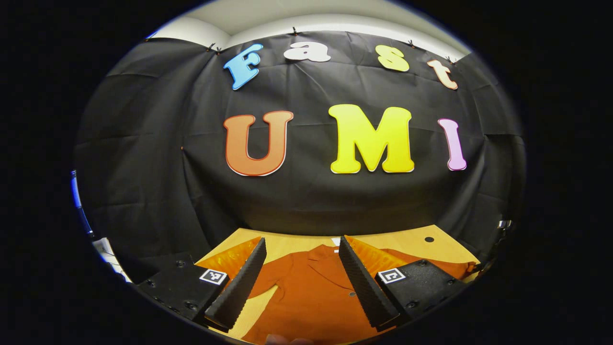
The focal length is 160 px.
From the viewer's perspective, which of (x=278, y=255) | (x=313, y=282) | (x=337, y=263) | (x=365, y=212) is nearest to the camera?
(x=313, y=282)

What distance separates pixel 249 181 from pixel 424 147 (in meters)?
0.73

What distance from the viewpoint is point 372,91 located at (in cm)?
49.1

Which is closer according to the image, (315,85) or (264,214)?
(315,85)

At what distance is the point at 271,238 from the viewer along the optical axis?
0.61 meters

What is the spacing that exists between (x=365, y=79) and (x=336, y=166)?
452mm

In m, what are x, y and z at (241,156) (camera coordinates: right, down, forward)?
(-0.263, -0.087, 0.581)

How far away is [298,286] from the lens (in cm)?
30.6

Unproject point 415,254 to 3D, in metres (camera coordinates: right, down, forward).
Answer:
(0.408, 0.330, 0.383)

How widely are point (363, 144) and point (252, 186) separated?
46.4 cm

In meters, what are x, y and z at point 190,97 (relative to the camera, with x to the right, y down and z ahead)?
(-0.615, -0.478, 0.538)

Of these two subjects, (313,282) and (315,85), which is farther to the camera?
(315,85)

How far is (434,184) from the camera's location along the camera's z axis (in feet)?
1.59

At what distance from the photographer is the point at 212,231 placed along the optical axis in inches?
26.35

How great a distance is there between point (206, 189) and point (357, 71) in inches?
37.00

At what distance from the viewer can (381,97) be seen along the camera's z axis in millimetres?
487

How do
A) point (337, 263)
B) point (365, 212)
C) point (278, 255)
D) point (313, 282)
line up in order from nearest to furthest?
point (313, 282) < point (337, 263) < point (278, 255) < point (365, 212)

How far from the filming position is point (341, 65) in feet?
1.64

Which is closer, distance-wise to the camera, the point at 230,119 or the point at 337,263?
the point at 337,263

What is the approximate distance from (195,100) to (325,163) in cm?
76.3

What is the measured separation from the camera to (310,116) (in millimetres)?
539

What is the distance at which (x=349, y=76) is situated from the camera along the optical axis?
50.2 centimetres

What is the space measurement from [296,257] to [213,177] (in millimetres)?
513
